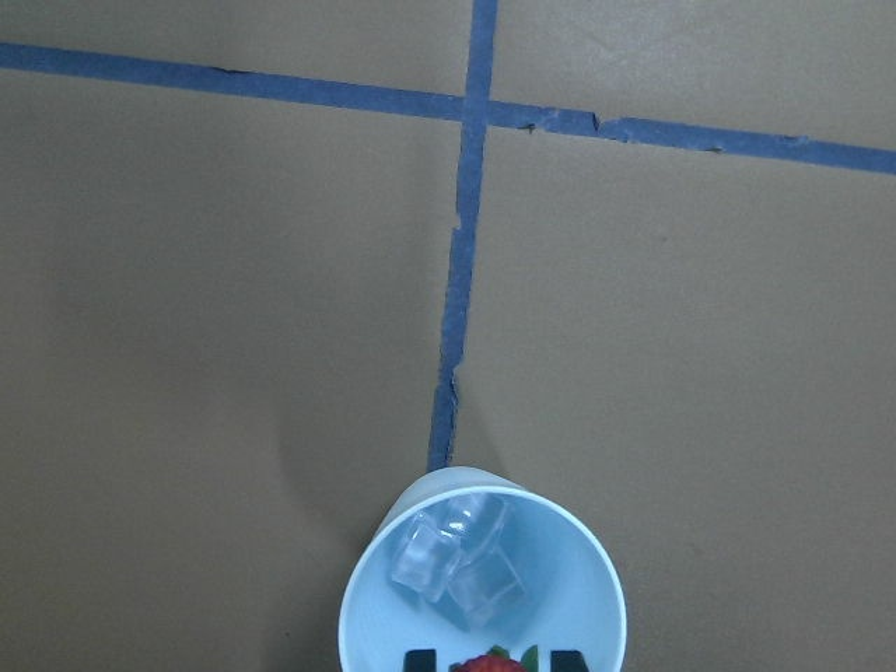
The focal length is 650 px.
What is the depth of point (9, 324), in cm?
24.6
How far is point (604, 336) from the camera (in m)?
0.260
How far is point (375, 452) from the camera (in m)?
0.254
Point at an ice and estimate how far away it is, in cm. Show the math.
Pixel: (427, 556)
Edges: (411, 587), (441, 530)
Apparent size = √((441 - 411)² + (587 - 530)²) = 64 px
Actual size ≈ 2.3 cm
Distance from the camera = focal length × actual size / apparent size = 650 × 2.3 / 64 = 23.4 cm
